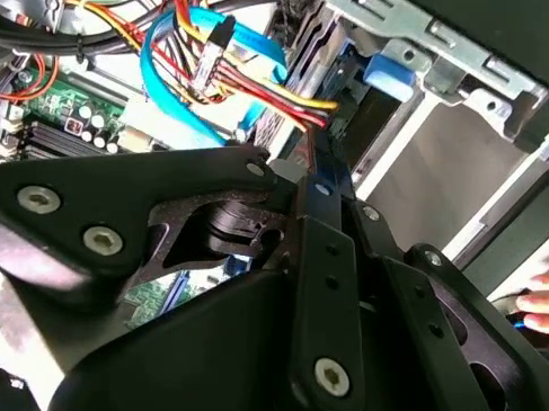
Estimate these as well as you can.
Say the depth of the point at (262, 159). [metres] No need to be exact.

0.12 m

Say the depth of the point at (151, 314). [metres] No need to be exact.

0.41 m

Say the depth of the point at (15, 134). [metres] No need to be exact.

0.30 m

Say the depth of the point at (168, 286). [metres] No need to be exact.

0.39 m

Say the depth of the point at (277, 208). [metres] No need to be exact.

0.11 m

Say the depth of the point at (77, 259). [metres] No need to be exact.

0.07 m

